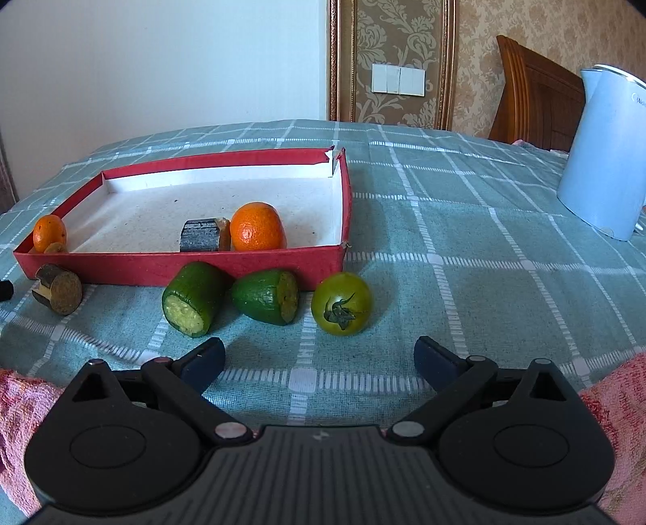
Input: Is the 6cm opening of the gripper wide enough for the green tomato at (x=342, y=301)? Return a boolean.
Output: true
Input: Imagine the robot picked up the red box at (x=306, y=185) and placed it at the green tomato at (x=342, y=301). Would it have moved the object closer to the camera or farther from the camera?
Output: closer
Input: In the image, should the red box at (x=306, y=185) move up or down to reach the green tomato at (x=342, y=301)?
Output: down
